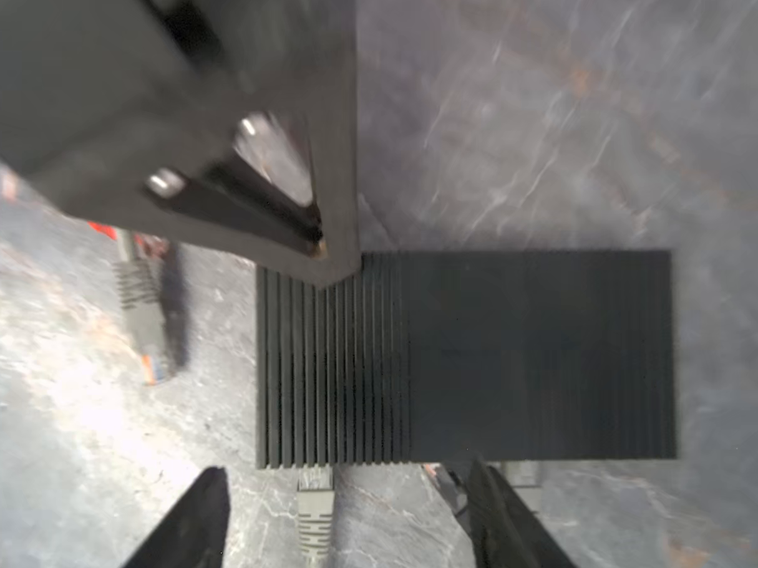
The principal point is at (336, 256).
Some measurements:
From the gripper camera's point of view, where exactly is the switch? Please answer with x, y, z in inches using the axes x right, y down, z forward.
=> (1.6, 1.3, 5.4)
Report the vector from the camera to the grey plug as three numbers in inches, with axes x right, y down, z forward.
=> (-0.5, 3.5, 6.2)
